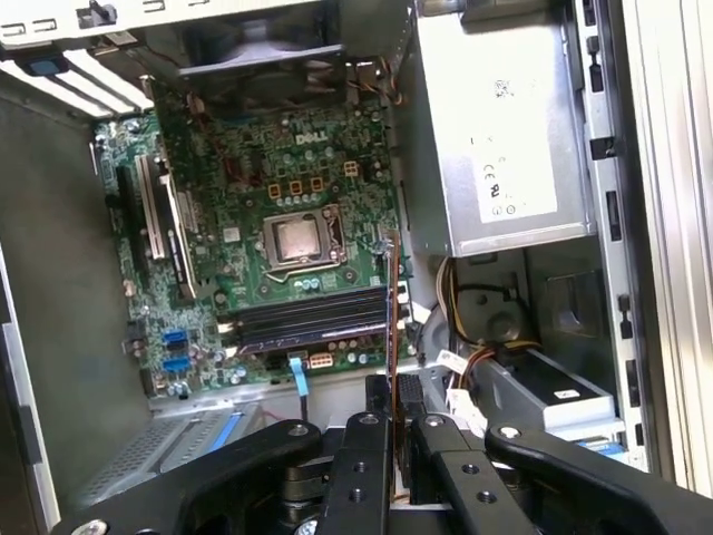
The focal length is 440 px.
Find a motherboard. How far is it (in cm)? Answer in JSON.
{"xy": [253, 225], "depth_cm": 38.0}
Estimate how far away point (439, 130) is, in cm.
23.7
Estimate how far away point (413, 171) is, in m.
0.327
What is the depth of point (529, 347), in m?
0.363
